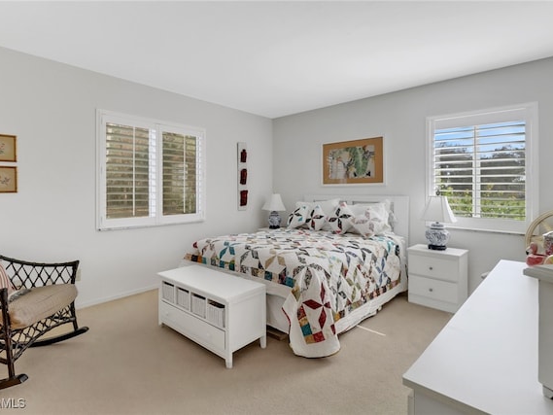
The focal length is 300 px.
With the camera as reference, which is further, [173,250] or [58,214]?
[173,250]

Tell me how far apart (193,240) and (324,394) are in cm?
283

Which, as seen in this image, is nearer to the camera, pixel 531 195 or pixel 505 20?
pixel 505 20

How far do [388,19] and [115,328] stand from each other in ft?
11.2

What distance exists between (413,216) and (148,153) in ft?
11.0

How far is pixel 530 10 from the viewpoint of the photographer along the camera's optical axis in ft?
7.13

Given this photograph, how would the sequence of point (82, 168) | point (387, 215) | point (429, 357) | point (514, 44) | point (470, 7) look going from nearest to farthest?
point (429, 357) < point (470, 7) < point (514, 44) < point (82, 168) < point (387, 215)

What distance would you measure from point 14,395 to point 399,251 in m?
3.53

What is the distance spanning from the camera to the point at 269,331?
2.59 metres

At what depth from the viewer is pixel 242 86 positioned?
3.69 meters

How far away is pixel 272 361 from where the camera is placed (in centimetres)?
220

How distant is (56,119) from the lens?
2954 mm

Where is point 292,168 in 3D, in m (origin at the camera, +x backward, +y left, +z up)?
(-5.05, -0.26, 0.65)

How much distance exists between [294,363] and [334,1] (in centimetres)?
253

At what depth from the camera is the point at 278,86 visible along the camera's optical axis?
3662 millimetres

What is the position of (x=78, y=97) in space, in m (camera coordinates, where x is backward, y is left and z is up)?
(-3.08, 2.06, 1.14)

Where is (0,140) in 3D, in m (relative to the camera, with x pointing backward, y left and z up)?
(-2.63, 2.46, 0.60)

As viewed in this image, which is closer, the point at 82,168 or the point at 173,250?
the point at 82,168

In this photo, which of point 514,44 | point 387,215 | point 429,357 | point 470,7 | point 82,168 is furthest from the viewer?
point 387,215

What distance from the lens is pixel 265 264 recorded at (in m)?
2.51

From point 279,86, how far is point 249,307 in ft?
8.69

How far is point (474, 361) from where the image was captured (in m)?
0.81

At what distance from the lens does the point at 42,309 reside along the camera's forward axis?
2.10 meters
